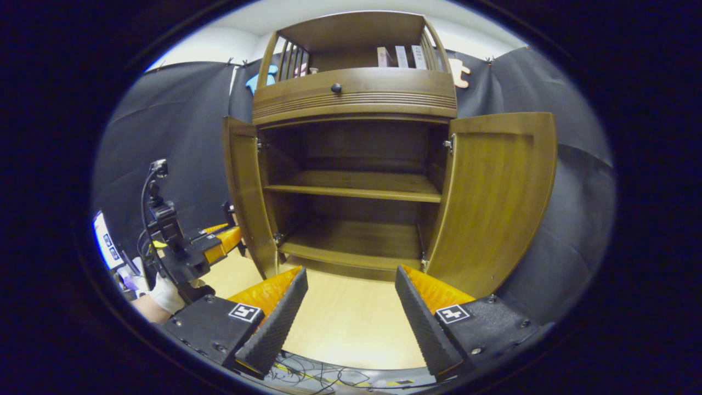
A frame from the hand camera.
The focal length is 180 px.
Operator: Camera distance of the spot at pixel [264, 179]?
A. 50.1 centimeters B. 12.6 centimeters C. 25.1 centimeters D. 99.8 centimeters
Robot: A
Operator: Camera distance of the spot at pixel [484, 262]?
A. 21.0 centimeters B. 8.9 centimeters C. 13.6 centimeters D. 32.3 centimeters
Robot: A
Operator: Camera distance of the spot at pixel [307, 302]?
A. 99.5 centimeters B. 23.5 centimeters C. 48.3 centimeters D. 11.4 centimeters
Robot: C
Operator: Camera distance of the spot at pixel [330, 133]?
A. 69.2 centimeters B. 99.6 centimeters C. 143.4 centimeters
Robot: A
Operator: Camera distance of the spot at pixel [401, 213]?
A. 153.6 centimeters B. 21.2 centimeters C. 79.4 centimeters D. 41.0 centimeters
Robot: C
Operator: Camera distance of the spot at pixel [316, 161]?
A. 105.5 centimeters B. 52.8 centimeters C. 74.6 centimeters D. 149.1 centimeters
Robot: C
